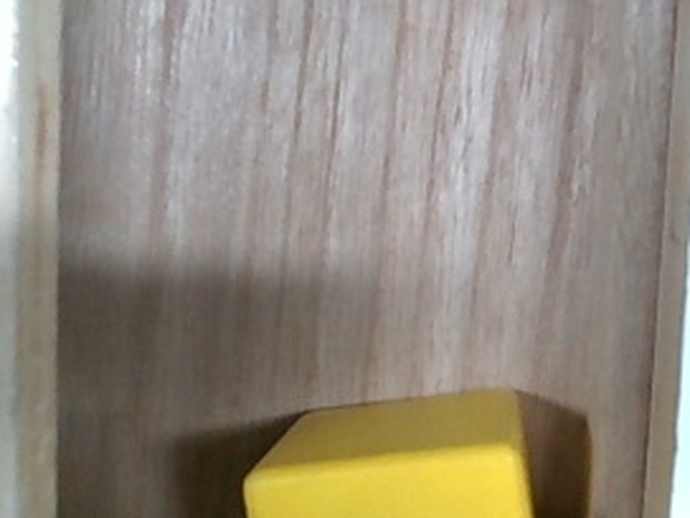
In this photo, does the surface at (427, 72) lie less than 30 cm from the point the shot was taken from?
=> Yes.
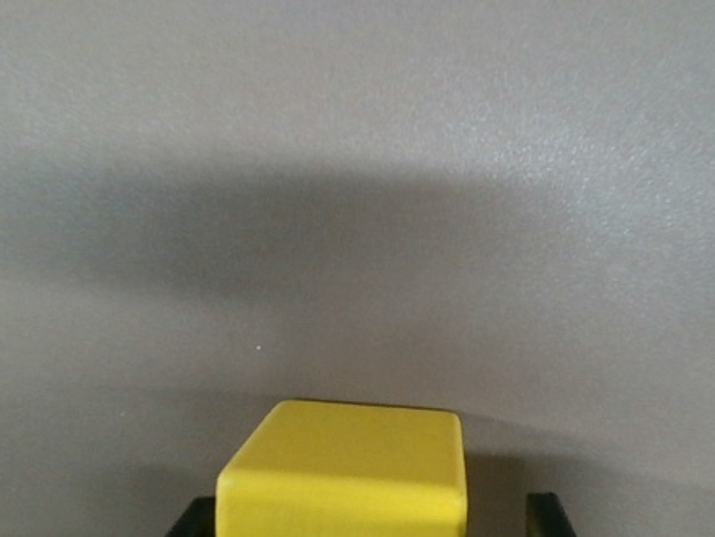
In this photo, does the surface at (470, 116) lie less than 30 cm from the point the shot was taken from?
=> Yes.
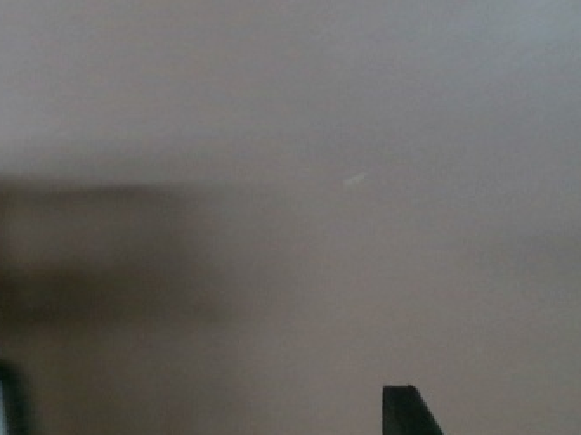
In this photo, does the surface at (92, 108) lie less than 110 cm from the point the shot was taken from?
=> Yes.
